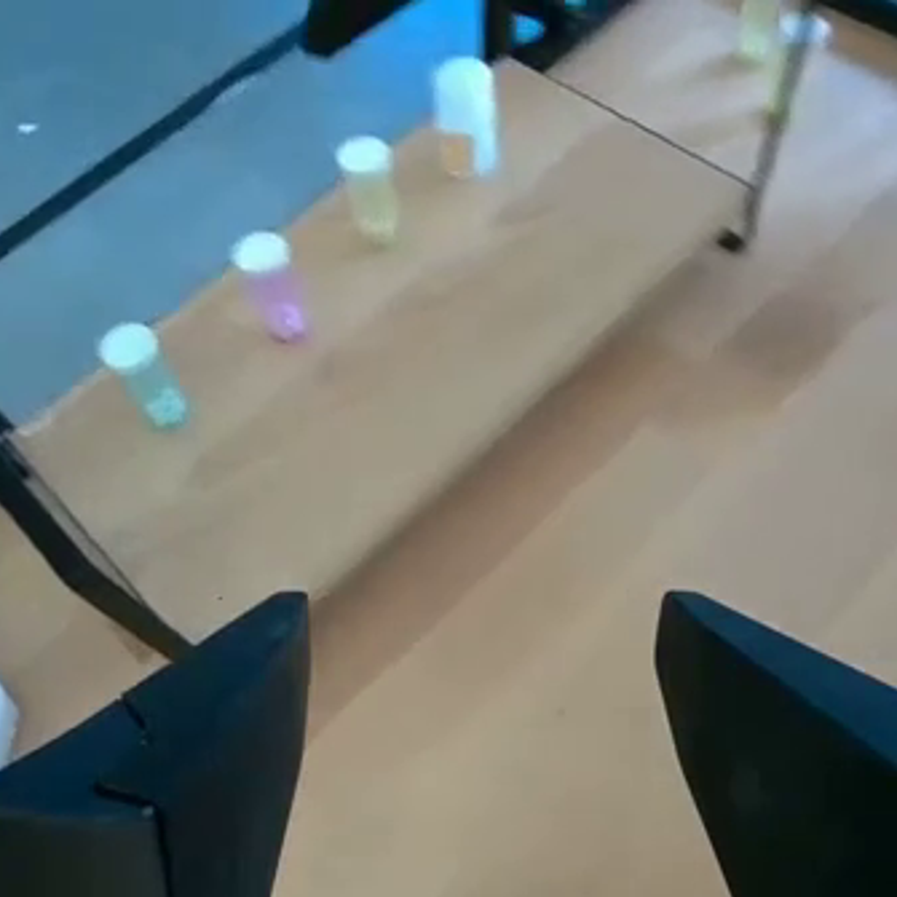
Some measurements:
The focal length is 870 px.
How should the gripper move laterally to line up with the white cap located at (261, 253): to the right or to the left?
left
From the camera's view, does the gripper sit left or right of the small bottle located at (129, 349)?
right
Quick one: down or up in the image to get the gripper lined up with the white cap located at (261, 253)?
up
